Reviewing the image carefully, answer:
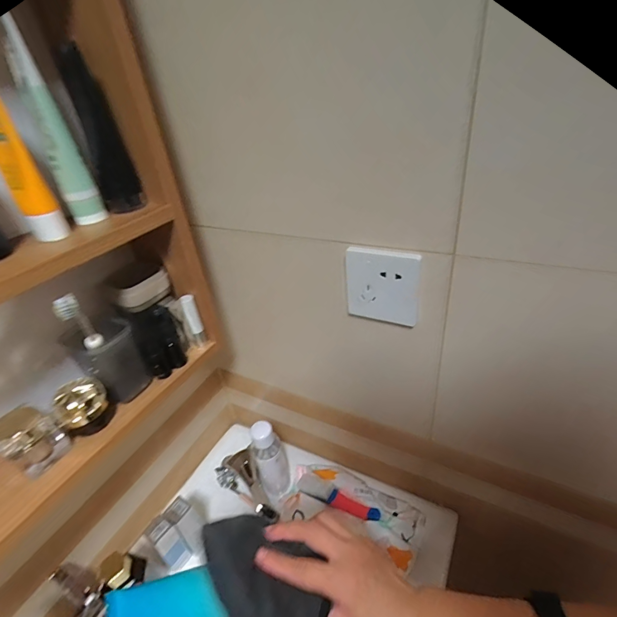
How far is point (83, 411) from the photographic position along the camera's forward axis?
380mm

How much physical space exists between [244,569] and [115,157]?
0.417 meters

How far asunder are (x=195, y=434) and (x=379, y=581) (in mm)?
502

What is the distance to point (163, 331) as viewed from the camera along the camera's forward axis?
442 mm

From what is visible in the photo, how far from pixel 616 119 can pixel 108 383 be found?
0.479m

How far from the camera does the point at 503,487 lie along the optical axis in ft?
1.696

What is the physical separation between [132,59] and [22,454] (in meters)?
0.391

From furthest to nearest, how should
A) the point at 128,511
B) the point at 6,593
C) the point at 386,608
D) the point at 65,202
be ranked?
the point at 128,511 → the point at 6,593 → the point at 65,202 → the point at 386,608

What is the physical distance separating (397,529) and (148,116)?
2.075 feet

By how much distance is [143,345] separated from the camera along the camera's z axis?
430 mm

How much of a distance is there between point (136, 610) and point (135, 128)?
418mm

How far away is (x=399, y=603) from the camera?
1.019 ft

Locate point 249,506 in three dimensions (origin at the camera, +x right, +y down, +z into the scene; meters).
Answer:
(-0.110, 0.366, 0.667)

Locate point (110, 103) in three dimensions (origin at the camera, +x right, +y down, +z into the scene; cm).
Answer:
(-19.7, -20.4, 36.0)

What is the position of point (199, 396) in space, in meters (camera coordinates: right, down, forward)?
(-0.219, 0.176, 0.724)

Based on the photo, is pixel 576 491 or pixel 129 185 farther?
pixel 576 491

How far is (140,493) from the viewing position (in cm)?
65.6

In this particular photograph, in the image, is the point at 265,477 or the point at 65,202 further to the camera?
the point at 265,477

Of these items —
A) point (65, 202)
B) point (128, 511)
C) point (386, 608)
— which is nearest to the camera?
point (386, 608)

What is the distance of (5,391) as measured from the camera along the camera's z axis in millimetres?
387

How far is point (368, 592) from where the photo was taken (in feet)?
1.017

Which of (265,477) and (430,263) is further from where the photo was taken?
(265,477)

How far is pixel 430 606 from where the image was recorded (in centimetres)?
31.6
